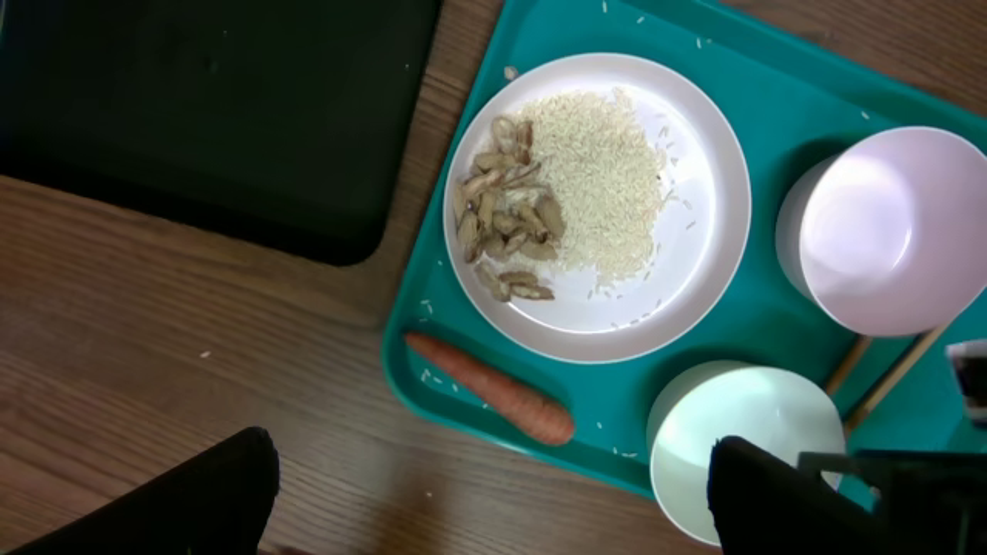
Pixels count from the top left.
In 3D, how far are the fingertips from the white round plate at (608, 329) in centimetres? Number only.
24.8
Looking at the image, how far left or right of the fingertips is the carrot at (532, 410) in centimetres? Number only. Use signs: + is left.
-2.4
gripper pushed 37 centimeters where it points... still short of the carrot at (532, 410)? Write 1 for yes and 0 for no.
0
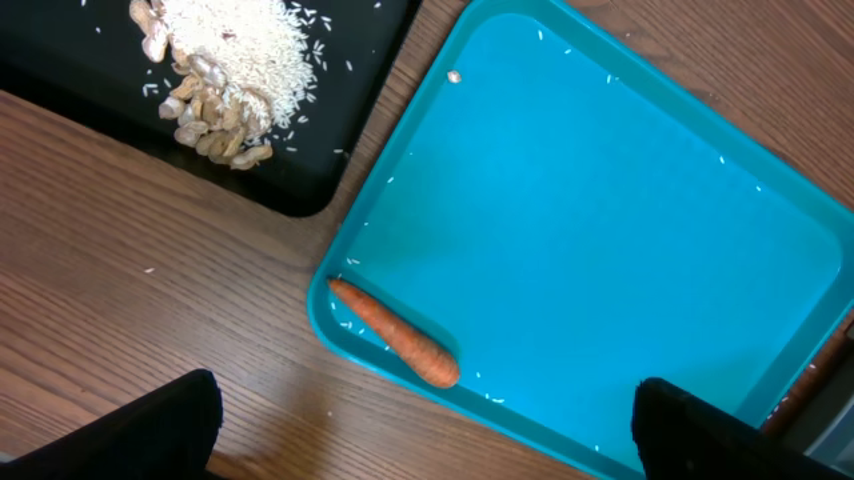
In 3D, how far are the fingertips from the teal tray at (585, 234) in centimetres? Number only.
28.5
Looking at the image, how far left or right of the fingertips is the black tray at (72, 68) in centimetres? Number only. Use signs: + is left.
23.9
gripper pushed 14 centimeters where it points... still short of the black tray at (72, 68)? Write 1 for yes and 0 for no.
1
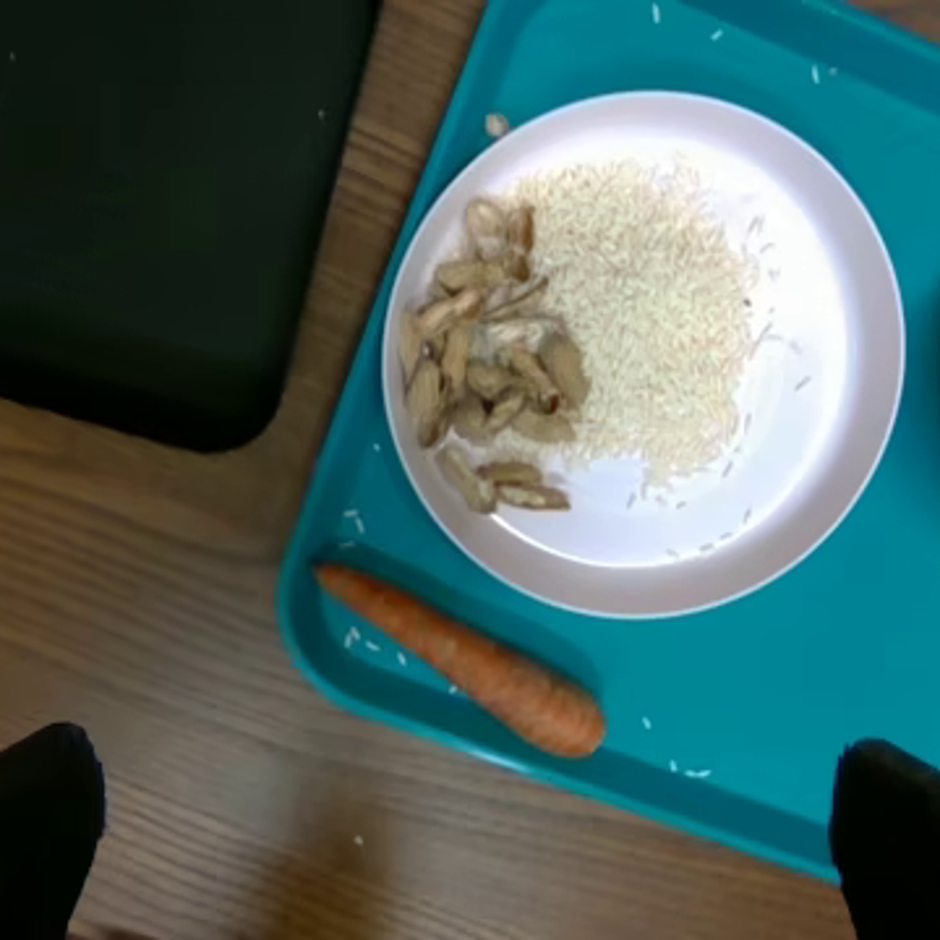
In 3D, how far are the fingertips from the white round plate at (661, 552) in centimetres? Number only.
24.7
Looking at the image, how far left or right of the fingertips is the carrot at (547, 708) in centimetres? Number only. Use signs: + is left.
-2.9
gripper pushed 42 centimeters where it points... still short of the carrot at (547, 708)? Write 1 for yes and 0 for no.
0
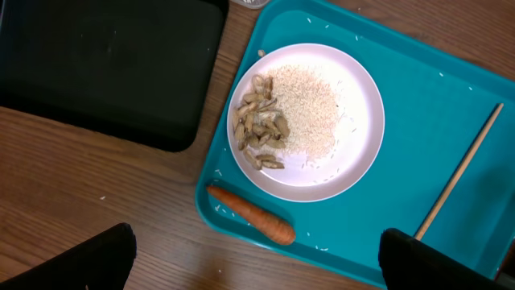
In 3D, how far are the fingertips from the carrot at (274, 228) in centimetres? Number only.
23.5
Looking at the image, how far left or right of the fingertips is the white round plate at (311, 180) in centimetres? Number only. Count left as positive.
-6.8
gripper pushed 15 centimeters where it points... still short of the white round plate at (311, 180)? Write 1 for yes and 0 for no.
1
